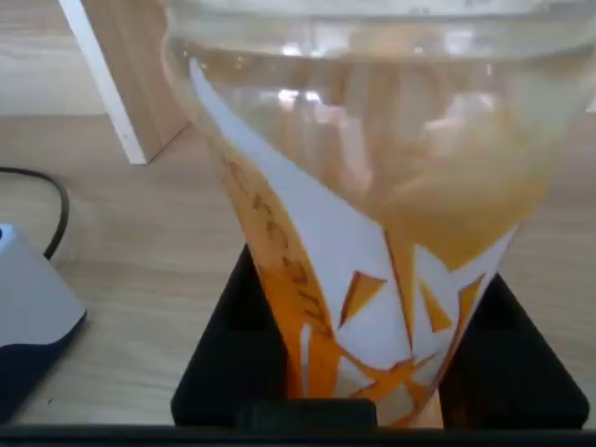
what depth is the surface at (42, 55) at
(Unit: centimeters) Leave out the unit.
44.6
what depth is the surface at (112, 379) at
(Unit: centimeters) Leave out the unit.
20.2
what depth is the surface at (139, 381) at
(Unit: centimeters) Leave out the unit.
19.8
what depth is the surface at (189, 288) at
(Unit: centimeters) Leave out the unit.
24.0
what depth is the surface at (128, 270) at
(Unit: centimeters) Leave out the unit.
26.4
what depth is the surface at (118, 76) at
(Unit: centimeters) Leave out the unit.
33.5
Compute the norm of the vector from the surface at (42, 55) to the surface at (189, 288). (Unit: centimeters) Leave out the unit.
36.5
